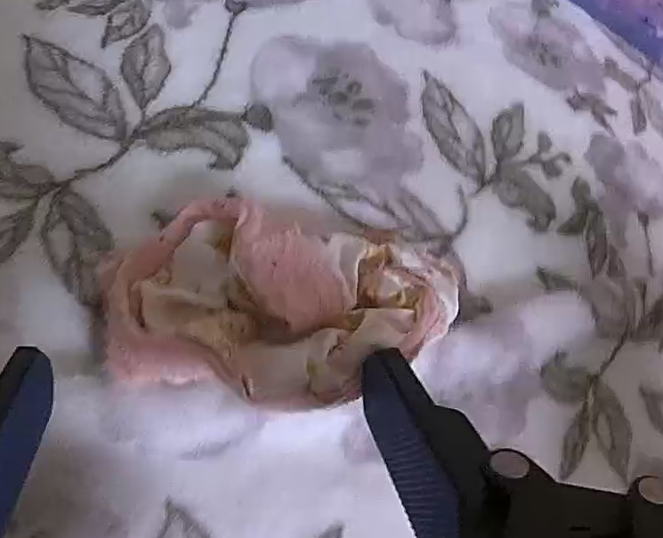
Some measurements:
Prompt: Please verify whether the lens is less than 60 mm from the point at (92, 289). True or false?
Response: false

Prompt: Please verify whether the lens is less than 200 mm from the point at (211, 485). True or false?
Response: true

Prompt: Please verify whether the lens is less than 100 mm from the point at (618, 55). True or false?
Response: false

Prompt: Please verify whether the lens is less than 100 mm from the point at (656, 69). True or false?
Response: false

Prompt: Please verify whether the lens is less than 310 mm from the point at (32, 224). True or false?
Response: true

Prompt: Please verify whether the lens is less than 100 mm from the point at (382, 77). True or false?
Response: false

